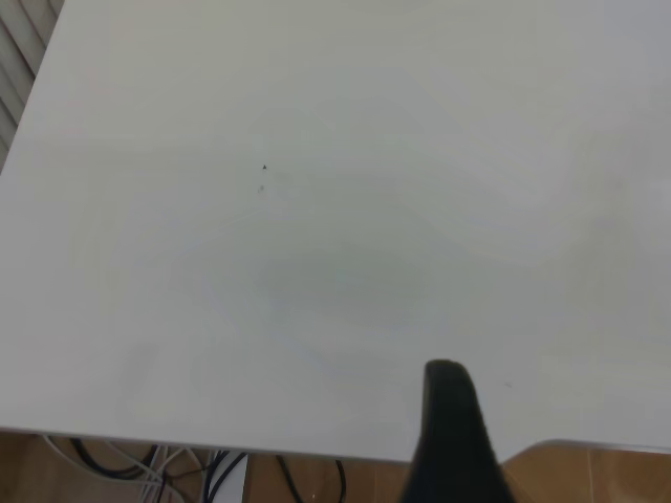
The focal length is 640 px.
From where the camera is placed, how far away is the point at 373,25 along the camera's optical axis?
0.65 metres

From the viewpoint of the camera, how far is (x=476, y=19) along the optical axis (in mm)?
654

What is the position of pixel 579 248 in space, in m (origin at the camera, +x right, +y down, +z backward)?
(0.197, -0.009, -0.539)

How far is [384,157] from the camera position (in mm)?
577

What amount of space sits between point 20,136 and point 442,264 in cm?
39.3

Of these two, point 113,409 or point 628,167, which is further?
point 628,167

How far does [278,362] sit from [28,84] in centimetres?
41.2

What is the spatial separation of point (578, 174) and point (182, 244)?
0.35 metres

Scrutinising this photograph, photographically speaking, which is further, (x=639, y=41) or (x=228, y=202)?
(x=639, y=41)

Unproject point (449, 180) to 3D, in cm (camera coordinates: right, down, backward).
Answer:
(9.4, -6.9, -56.8)

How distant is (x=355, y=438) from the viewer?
1.532 ft

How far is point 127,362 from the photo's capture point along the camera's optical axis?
49.0cm

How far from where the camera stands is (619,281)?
52.6 cm

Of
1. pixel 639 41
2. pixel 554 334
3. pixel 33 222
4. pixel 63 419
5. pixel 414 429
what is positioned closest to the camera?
pixel 414 429

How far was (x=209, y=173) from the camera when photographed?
56.7cm

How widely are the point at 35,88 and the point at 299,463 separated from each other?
4.210ft

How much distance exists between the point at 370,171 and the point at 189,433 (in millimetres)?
266

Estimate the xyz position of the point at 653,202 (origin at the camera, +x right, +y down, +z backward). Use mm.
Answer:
(268, -49, -560)

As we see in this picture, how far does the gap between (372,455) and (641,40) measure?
19.17 inches

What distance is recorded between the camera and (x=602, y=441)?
46.9 cm

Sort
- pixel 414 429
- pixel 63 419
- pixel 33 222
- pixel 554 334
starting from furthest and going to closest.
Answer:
pixel 33 222 → pixel 554 334 → pixel 63 419 → pixel 414 429

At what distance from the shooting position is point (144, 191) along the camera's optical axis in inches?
21.97
